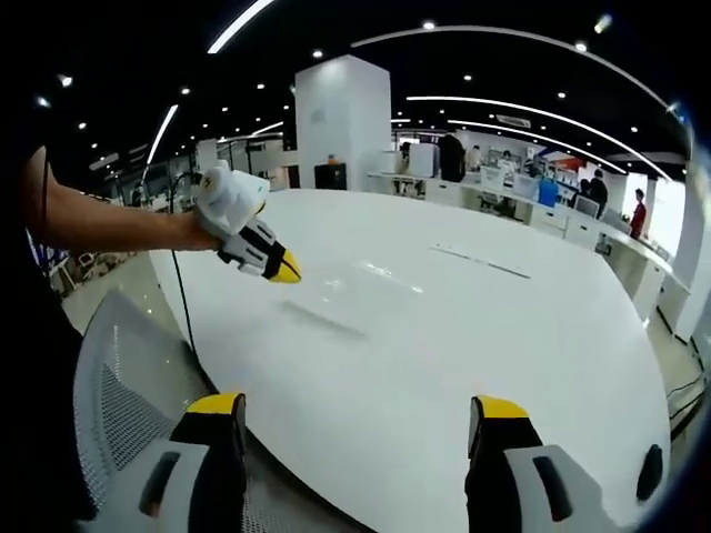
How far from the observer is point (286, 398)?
243mm

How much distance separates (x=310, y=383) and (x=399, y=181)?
8.764 ft

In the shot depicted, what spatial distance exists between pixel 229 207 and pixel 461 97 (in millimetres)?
5393

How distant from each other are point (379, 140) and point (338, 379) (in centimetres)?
300.1

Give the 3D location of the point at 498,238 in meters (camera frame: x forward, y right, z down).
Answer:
(0.706, 0.492, -0.157)

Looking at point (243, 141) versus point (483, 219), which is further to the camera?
point (243, 141)

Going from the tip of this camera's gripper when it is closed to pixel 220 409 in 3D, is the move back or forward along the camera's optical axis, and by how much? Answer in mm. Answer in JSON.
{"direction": "back", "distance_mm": 50}

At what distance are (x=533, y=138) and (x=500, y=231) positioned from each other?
5.495 metres

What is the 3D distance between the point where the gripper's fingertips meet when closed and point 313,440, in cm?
13.7

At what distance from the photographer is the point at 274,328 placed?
34.8 cm

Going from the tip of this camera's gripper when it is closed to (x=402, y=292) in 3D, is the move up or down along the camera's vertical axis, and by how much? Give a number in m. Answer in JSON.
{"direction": "up", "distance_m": 0.038}

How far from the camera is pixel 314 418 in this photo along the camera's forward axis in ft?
0.730

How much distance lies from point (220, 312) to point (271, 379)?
0.193 m

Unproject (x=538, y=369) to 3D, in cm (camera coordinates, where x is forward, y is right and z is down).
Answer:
(25.0, 26.2, 12.4)

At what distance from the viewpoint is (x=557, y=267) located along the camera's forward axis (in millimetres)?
522

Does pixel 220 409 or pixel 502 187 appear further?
pixel 502 187

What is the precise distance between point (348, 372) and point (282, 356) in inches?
3.64

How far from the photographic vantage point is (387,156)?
2.422 metres

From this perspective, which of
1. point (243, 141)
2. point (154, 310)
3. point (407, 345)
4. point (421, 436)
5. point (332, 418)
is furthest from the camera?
point (243, 141)

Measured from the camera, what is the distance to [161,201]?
3041mm

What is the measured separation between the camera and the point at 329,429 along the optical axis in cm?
21.2

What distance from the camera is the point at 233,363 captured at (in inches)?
11.11

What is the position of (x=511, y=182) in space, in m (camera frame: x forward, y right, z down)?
(1.954, 1.648, -1.071)

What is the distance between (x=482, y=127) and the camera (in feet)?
13.022

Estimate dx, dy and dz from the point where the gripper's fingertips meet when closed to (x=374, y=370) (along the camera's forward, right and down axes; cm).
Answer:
(15.2, 1.2, 5.3)

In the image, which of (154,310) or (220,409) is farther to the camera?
(154,310)

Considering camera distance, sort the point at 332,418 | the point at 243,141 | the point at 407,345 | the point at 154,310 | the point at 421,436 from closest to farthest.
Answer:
the point at 421,436 < the point at 332,418 < the point at 407,345 < the point at 154,310 < the point at 243,141
